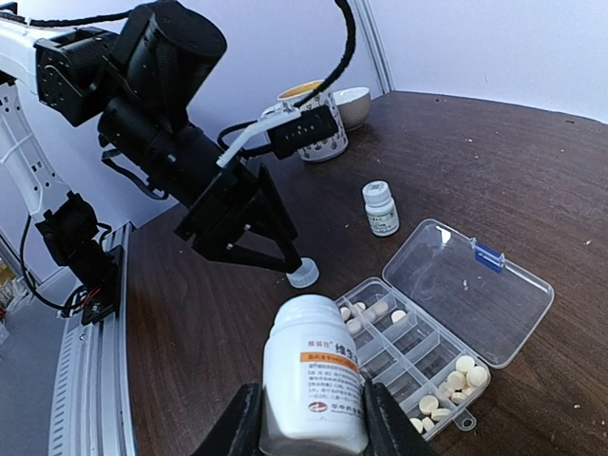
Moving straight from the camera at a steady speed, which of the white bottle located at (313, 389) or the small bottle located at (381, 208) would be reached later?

the small bottle

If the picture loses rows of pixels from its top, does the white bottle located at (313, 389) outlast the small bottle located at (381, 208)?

yes

